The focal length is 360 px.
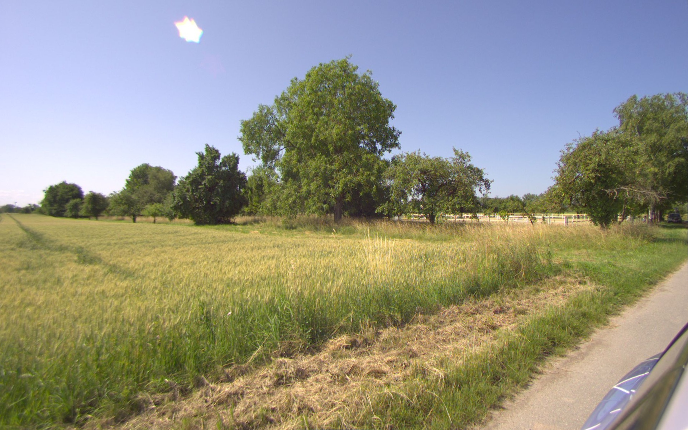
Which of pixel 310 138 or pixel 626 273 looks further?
pixel 310 138

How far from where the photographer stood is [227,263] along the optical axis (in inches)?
290

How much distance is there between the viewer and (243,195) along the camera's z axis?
38597mm

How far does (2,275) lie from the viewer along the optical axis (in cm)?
653

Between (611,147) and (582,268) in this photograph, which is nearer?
(582,268)

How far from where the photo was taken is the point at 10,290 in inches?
196

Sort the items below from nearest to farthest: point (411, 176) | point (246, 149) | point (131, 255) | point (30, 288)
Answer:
point (30, 288), point (131, 255), point (411, 176), point (246, 149)

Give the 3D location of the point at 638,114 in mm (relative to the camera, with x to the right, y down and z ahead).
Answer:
(33326, -10341, 39707)

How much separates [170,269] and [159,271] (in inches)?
7.2

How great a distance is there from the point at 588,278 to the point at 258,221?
29.7 meters

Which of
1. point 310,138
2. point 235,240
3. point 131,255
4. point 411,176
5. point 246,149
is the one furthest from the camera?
point 246,149

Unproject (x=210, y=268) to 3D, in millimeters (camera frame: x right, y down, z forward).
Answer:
(-2519, 1096, 6973)

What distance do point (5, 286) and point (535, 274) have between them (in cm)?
909

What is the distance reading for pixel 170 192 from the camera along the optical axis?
33.9m

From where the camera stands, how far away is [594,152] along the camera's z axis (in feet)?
57.9

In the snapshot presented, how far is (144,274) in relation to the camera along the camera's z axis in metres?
6.13

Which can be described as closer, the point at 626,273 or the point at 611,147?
the point at 626,273

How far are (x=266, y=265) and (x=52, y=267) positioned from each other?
5506mm

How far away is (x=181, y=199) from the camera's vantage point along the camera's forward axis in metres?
33.0

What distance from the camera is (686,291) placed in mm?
6844

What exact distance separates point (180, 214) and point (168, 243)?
24.9 metres

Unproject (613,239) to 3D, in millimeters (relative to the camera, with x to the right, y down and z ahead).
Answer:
(12124, 1230, 15738)

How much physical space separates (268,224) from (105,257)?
946 inches
